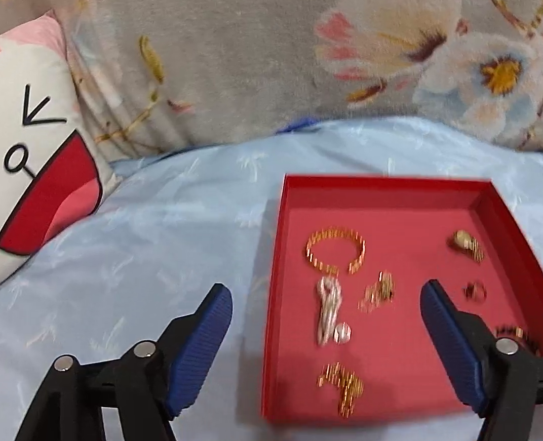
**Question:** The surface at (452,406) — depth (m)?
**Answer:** Roughly 0.177 metres from the viewpoint.

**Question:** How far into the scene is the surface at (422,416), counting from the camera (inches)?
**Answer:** The camera is 7.0 inches from the surface at (422,416).

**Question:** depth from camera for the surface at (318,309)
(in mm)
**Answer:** Estimated at 260 millimetres.

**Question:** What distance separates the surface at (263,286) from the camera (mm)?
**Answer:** Its depth is about 287 millimetres.

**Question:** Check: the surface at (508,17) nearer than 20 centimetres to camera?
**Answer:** No

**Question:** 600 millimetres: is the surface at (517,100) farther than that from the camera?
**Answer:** No

